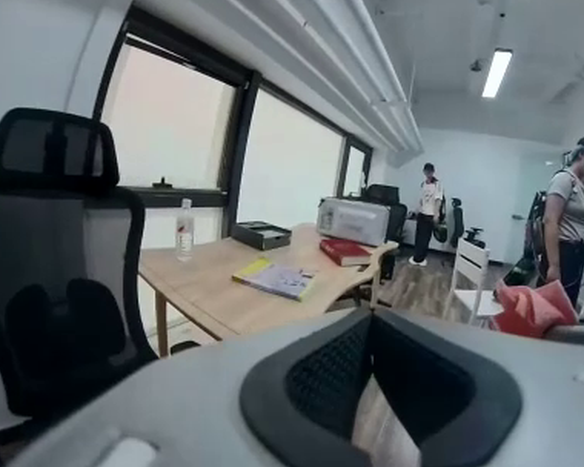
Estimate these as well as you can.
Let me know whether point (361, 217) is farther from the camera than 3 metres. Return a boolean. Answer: False
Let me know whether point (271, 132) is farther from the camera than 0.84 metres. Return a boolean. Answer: True
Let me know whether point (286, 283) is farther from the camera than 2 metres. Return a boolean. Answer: False
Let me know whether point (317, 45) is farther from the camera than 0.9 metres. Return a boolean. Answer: True
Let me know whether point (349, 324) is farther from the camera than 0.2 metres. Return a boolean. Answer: False
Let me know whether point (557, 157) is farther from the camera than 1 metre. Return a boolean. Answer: True
